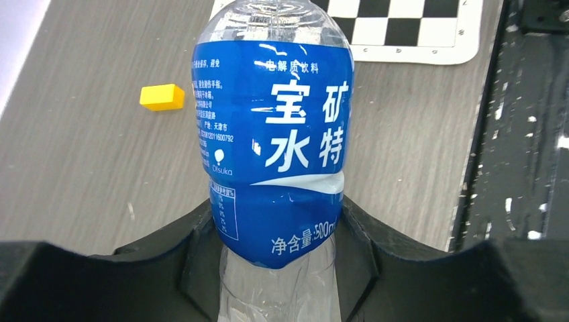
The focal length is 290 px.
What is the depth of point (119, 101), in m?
0.43
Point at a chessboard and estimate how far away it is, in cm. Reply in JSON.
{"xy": [421, 31], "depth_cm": 32.9}
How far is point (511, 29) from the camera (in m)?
0.30
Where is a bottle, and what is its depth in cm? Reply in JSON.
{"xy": [273, 60], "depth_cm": 8.1}
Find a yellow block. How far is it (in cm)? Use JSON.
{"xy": [160, 96], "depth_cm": 37.8}
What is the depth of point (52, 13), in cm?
51.0
